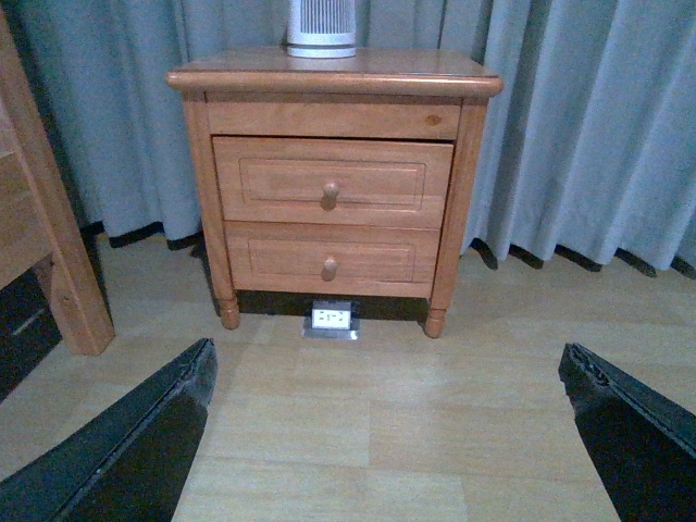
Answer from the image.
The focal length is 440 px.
the floor socket plate near (332, 318) vs the spot at pixel (200, 422), which is further away the floor socket plate near (332, 318)
Checking: how far is the spot at pixel (248, 287) from my camera right now? No need to be exact. 81 cm
So how far away from us is the spot at pixel (311, 322) in this picture? No need to be exact. 91 cm
From where this photo was taken, how far away is the spot at pixel (273, 312)? No need to be exact. 93 cm
What is the depth value of the spot at pixel (389, 483)? No need to be exact. 61 cm
What's the camera depth reading for the spot at pixel (583, 143)? No need to be exact. 93 cm
